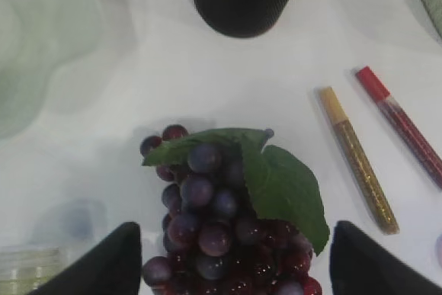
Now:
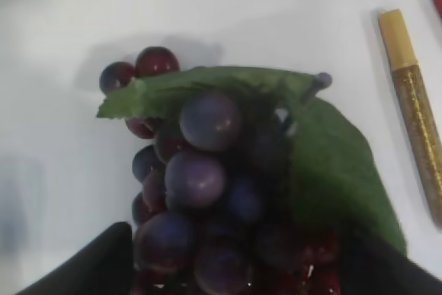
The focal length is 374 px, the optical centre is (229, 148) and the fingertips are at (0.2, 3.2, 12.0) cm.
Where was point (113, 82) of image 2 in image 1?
[148, 148]
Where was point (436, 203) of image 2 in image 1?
[376, 212]
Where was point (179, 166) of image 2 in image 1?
[188, 182]
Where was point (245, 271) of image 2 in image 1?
[227, 240]
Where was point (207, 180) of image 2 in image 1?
[203, 190]
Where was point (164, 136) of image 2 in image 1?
[181, 169]
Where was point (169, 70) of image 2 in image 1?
[182, 137]
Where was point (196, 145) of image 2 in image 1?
[196, 171]
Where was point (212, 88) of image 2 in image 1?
[205, 142]
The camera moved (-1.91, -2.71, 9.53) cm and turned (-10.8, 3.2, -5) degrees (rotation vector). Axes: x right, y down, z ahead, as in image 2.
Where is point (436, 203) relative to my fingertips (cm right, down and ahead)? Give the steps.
Same point in image 1: (376, 212)
Lens distortion: small
Corrected for the turn = (376, 212) rotated by (10.8, -3.2, 5) degrees = (347, 152)
Disparity in x = 347 - 436 = -89 px
Pixels from centre = 347 - 229 = 118 px
Depth = (focal length · move right - pixels from centre · move ahead) / disparity = (374 · (-1.91) - 118 · 9.53) / (-89) = (-714.34 - 1124.54) / (-89) = -1838.88 / (-89) = 20.7 cm
Right of the camera = (x - centre x) · depth / focal length = (436 - 229) · 20.7 / 374 = 11.5 cm
Down from the camera = (y - centre y) · depth / focal length = (203 - 148) · 20.7 / 374 = 3.0 cm
Offset = (right, down, depth) - fingertips = (11.5, 3.0, 20.7) - (0.2, 3.2, 12.0) = (11.3, -0.2, 8.7) cm
Between the fingers? no
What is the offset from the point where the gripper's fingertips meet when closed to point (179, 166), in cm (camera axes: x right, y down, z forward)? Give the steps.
Same point in image 1: (188, 182)
Lens distortion: small
Corrected for the turn = (188, 182) rotated by (10.8, -3.2, 5) degrees = (167, 107)
Disparity in y = 107 - 166 = -59 px
Pixels from centre = 107 - 148 = -41 px
Depth = (focal length · move down - pixels from centre · move ahead) / disparity = (374 · (-2.71) - (-41) · 9.53) / (-59) = (-1013.54 - (-390.73)) / (-59) = -622.81 / (-59) = 10.6 cm
Right of the camera = (x - centre x) · depth / focal length = (179 - 229) · 10.6 / 374 = -1.4 cm
Down from the camera = (y - centre y) · depth / focal length = (166 - 148) · 10.6 / 374 = 0.5 cm
Offset = (right, down, depth) - fingertips = (-1.4, 0.5, 10.6) - (0.2, 3.2, 12.0) = (-1.6, -2.7, -1.4) cm
Between the fingers? no
